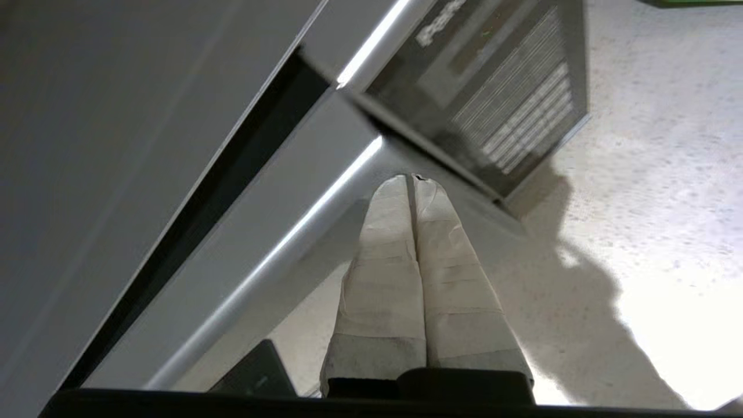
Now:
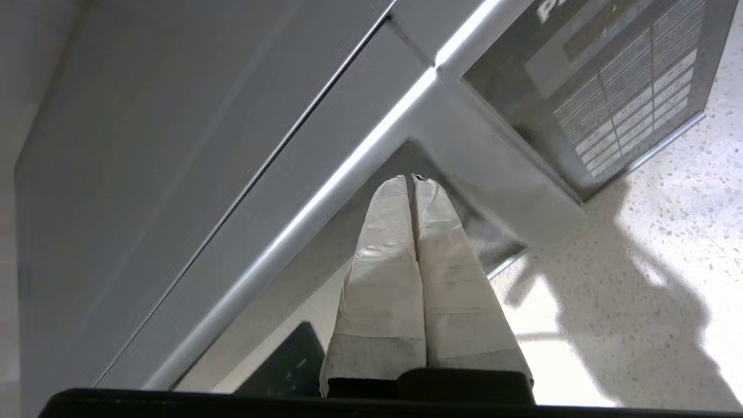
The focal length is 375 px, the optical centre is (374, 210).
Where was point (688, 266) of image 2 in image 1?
[593, 245]
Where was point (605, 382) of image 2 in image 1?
[538, 358]
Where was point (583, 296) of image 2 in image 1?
[512, 283]
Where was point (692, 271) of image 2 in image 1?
[597, 250]
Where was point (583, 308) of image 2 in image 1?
[513, 294]
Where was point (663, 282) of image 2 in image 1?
[575, 262]
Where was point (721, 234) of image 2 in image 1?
[615, 215]
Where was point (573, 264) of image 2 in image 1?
[501, 255]
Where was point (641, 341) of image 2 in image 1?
[563, 317]
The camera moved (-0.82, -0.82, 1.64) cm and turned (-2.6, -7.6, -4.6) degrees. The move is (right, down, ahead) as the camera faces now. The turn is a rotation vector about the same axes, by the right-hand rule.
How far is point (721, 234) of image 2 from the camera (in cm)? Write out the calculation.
Same point in image 1: (615, 215)
Lens distortion: small
With the camera's turn undone = (615, 215) rotated by (2.6, 7.6, 4.6) degrees = (691, 221)
Parallax in x = 691 − 721 = -30 px
Pixels from centre = 691 − 374 = 317 px
Depth = (focal length × move right − pixels from centre × move ahead) ÷ parallax = (375 × (-0.82) − 317 × 1.64) ÷ (-30) = (-307.5 − 519.88) ÷ (-30) = -827.38 ÷ (-30) = 27.6 cm
